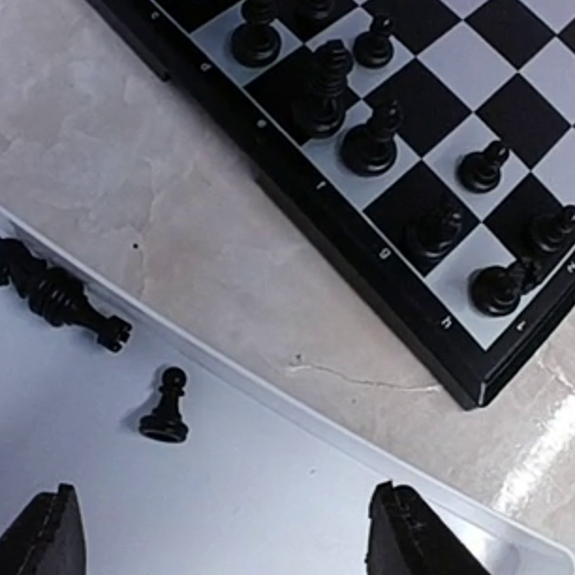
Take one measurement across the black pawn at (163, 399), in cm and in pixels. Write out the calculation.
Real span ≈ 2.1 cm
Endpoints: (163, 376), (163, 440)
Apparent span = 440 − 376 = 64 px
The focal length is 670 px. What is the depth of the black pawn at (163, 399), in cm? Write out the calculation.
Distance from the camera = focal length × real span / apparent span = 670 × 2.1 / 64 = 22.0 cm
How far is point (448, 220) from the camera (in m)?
0.192
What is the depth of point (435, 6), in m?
0.261
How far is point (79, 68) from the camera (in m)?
0.266
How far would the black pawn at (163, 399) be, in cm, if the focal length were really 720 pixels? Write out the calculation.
Distance from the camera = focal length × real span / apparent span = 720 × 2.1 / 64 = 23.6 cm
